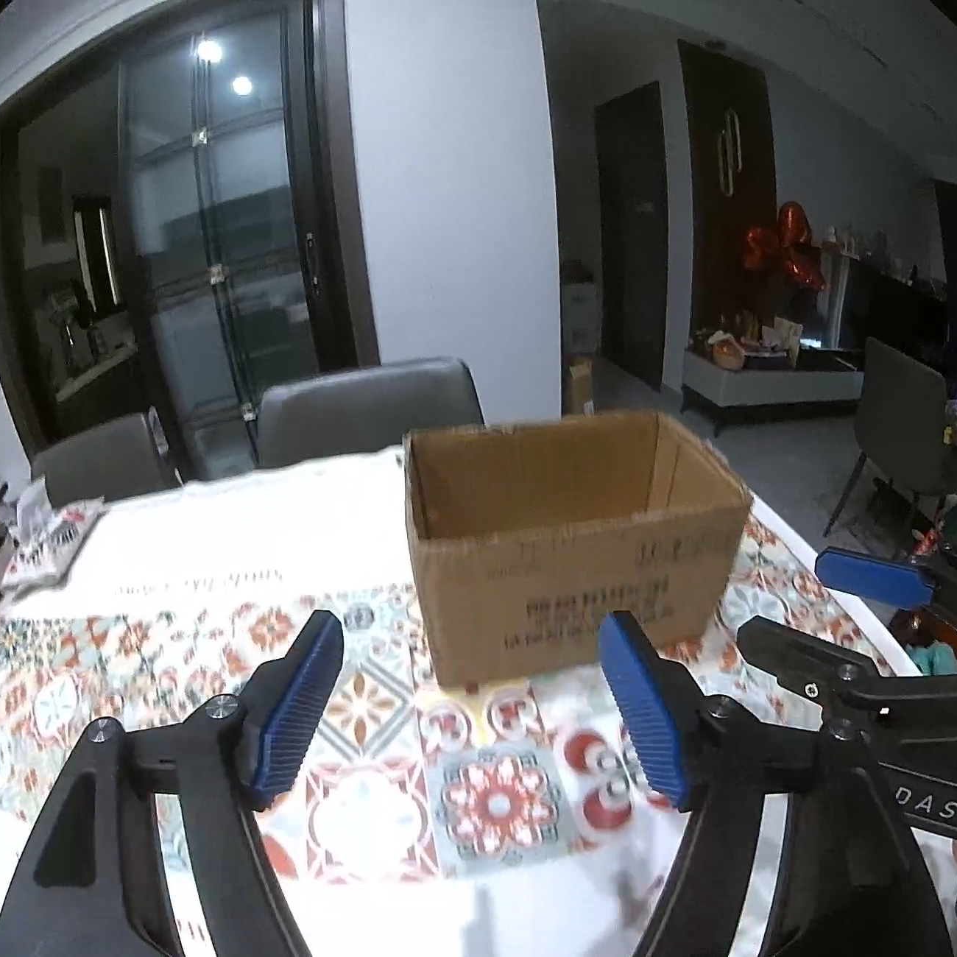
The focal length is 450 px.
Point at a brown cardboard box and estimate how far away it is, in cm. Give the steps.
Position in the image: (617, 476)
Opposite edges: (569, 418), (593, 660)
Apparent span = √((593 - 569)² + (660 - 418)²) = 243 px
True span ≈ 20.0 cm
Depth = focal length · true span / apparent span = 450 · 20.0 / 243 = 37.0 cm
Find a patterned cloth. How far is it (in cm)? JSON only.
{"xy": [421, 782], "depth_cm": 26.9}
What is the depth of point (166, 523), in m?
0.566
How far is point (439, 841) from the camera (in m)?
0.232
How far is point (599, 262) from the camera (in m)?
3.146
